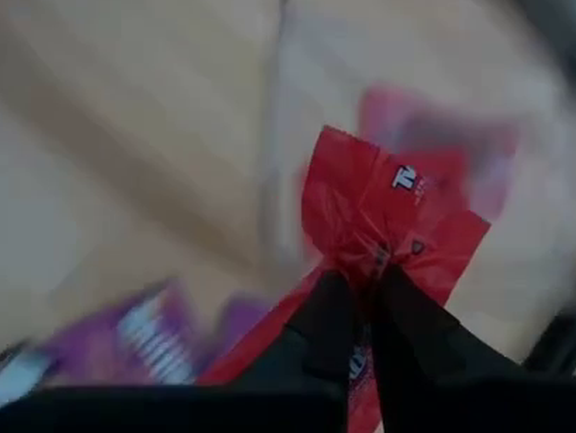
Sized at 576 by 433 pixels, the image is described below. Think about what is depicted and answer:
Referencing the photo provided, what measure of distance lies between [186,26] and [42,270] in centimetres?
15.5

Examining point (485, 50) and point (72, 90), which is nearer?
point (72, 90)

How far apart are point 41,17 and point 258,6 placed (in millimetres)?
118

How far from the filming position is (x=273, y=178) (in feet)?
0.900

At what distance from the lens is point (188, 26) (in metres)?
0.262

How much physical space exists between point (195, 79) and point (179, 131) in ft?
0.104

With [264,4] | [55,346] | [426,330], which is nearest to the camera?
[426,330]

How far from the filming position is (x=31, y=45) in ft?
0.802

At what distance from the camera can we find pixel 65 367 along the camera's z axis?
24.4 centimetres

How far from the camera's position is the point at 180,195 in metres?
0.262

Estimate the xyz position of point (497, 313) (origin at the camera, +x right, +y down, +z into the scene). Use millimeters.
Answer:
(144, 67, 309)

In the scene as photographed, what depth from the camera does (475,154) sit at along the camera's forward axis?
0.305 m

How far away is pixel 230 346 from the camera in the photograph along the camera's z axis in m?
0.267

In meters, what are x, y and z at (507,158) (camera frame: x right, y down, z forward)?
(0.152, -0.040, 0.310)

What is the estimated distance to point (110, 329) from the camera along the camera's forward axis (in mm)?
248

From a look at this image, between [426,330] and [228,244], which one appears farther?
[228,244]

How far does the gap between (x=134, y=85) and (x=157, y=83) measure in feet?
0.040

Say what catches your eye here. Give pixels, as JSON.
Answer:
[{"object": "red packet", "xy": [393, 212]}]
